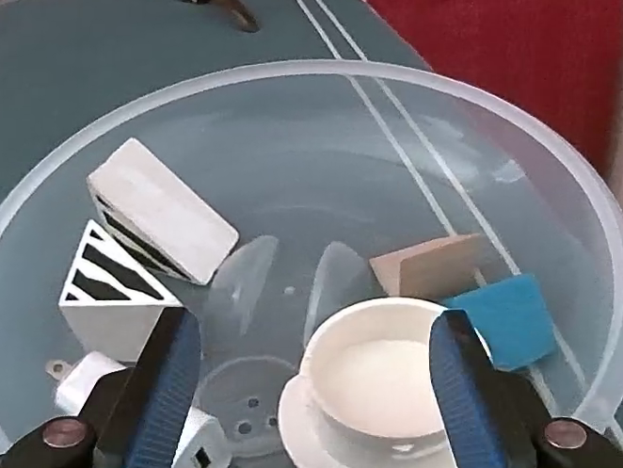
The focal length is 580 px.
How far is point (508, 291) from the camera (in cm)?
17.8
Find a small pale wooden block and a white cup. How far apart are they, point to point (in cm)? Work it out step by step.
Small pale wooden block: pixel (437, 268), depth ≈ 19.9 cm
White cup: pixel (363, 365), depth ≈ 15.9 cm
Offset across the image ≈ 3.6 cm
Depth offset = 19.9 − 15.9 = 4.0 cm
Total distance = √(offset across the image² + depth offset²) = √(3.6² + 4.0²) = 5.4 cm
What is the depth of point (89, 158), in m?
0.239
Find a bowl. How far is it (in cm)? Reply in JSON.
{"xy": [332, 166], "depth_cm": 26.9}
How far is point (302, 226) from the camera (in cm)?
23.8
